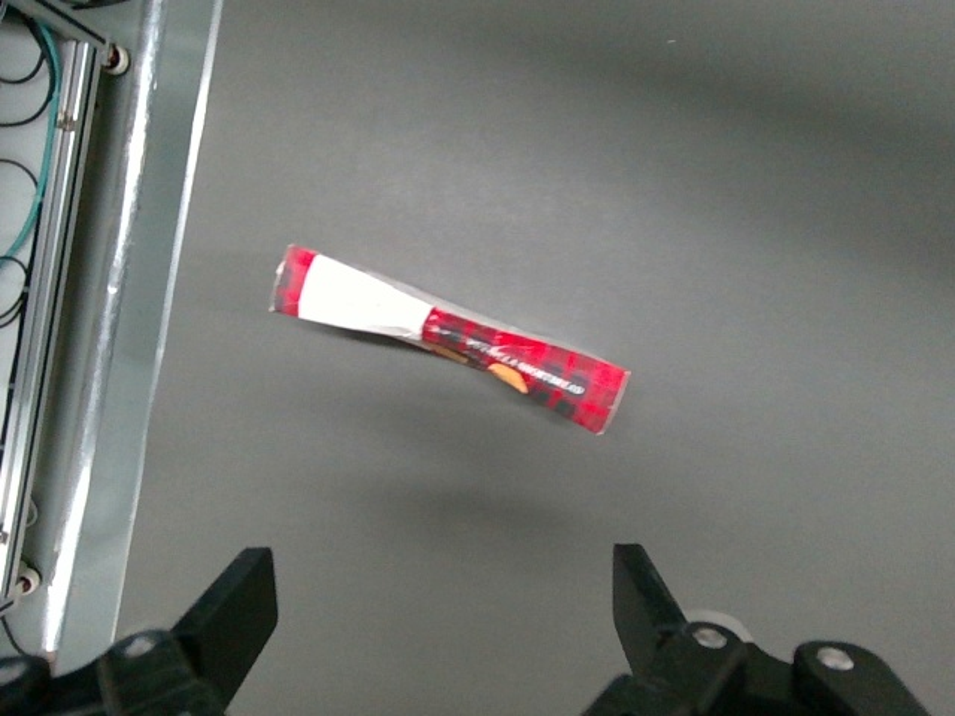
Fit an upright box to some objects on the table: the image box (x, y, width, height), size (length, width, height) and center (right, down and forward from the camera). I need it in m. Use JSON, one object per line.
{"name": "red plaid snack packet", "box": [272, 246, 358, 188], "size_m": [0.228, 0.047, 0.109], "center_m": [-0.008, -0.012, 0.386]}

